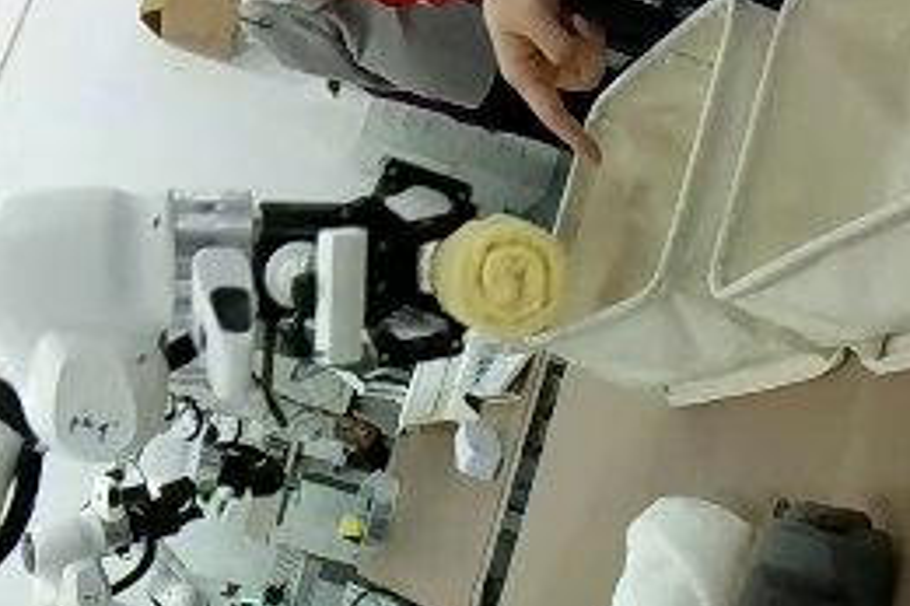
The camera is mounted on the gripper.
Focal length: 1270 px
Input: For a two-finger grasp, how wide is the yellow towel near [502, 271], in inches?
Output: ~3.3 in.
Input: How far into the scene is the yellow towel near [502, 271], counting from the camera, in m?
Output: ~0.792 m.
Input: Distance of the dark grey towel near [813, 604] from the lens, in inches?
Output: ~24.8 in.
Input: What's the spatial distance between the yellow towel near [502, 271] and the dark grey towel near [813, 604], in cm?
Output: ~29.6 cm.
